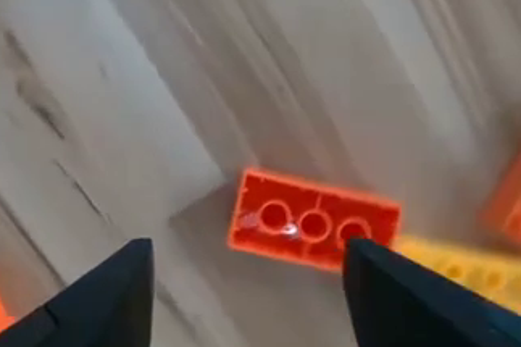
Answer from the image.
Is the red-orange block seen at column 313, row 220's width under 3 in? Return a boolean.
true

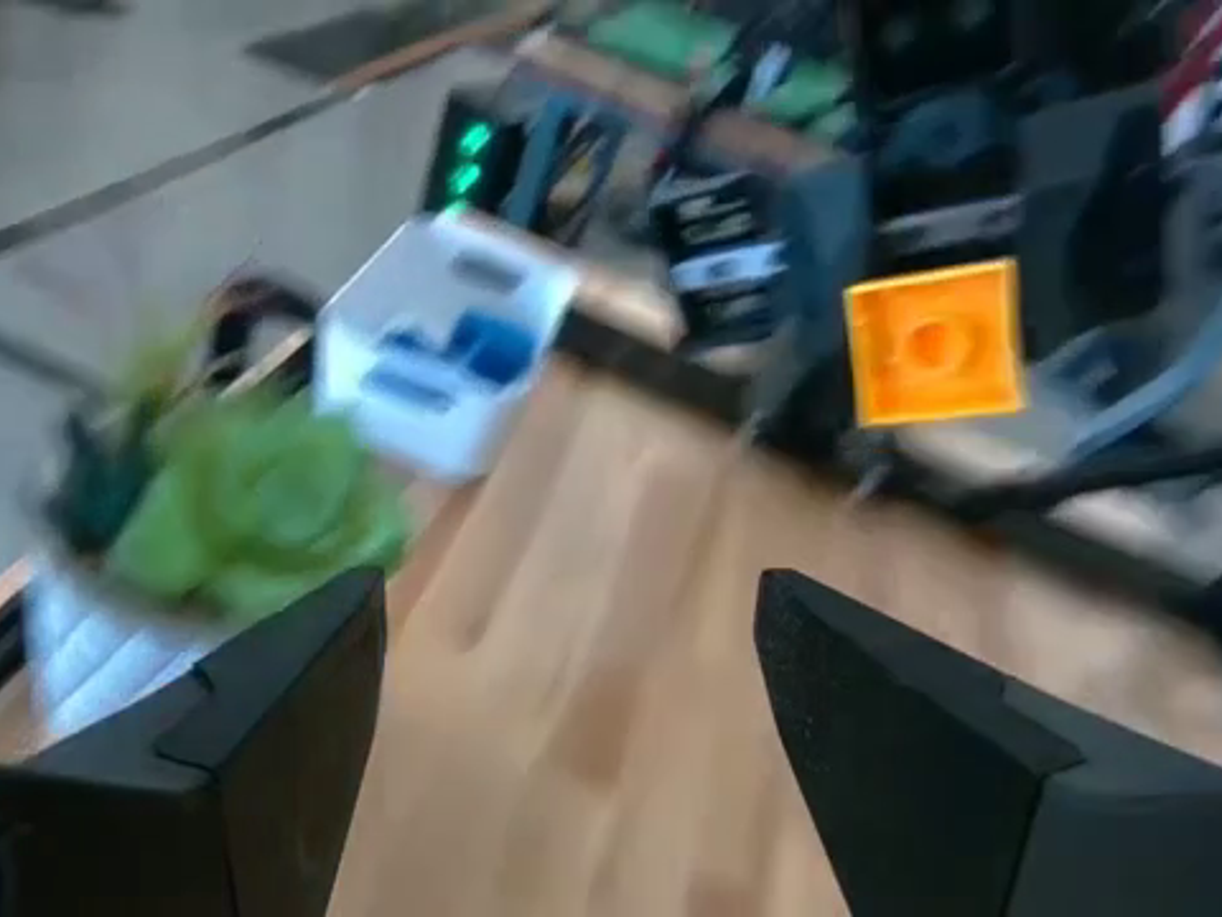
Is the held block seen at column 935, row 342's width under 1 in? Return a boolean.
false

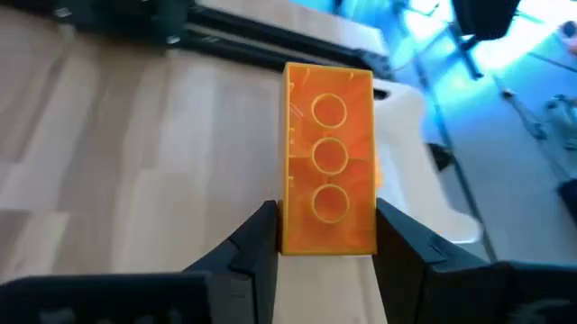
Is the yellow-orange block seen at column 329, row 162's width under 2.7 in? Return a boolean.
true

